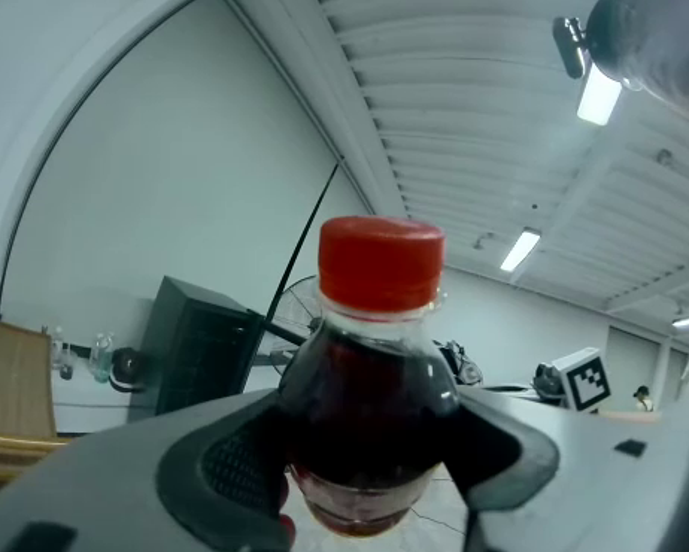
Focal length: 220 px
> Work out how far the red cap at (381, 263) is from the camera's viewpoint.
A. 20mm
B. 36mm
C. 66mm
C
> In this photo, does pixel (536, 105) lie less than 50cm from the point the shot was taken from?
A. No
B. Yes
A
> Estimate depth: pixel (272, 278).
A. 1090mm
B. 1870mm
B
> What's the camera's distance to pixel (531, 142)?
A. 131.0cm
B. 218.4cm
A
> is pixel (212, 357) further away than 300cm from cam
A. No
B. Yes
A
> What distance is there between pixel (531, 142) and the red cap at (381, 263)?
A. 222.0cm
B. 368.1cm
A
